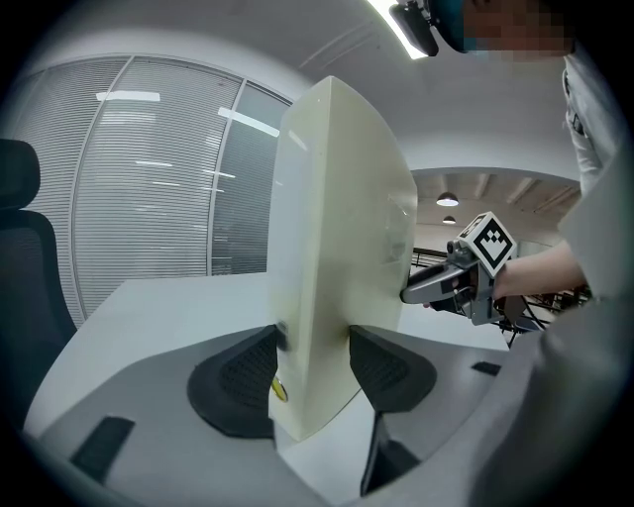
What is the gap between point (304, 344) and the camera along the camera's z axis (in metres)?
0.080

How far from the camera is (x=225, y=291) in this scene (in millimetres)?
413

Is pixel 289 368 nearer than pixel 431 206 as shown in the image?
Yes

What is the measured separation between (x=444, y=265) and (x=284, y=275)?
0.282m

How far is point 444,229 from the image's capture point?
3.901 meters

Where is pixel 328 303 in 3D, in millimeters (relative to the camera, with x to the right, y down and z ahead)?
(8, 28, 84)

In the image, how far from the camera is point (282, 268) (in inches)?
3.38

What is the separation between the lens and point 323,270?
0.078 meters

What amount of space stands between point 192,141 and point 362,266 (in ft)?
3.806

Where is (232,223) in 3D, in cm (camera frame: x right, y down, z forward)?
(-54.2, -20.9, 90.6)

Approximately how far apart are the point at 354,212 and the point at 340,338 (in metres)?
0.085

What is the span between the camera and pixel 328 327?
0.285ft

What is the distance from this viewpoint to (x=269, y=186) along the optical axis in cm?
103.9

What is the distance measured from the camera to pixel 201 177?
2.360ft

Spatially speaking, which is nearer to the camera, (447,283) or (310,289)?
(310,289)

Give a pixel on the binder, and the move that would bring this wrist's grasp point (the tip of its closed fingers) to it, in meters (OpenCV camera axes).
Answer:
(337, 248), offset (0.005, -0.057, -0.027)

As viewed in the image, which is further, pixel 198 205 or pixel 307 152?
pixel 198 205

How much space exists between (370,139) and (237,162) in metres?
1.077
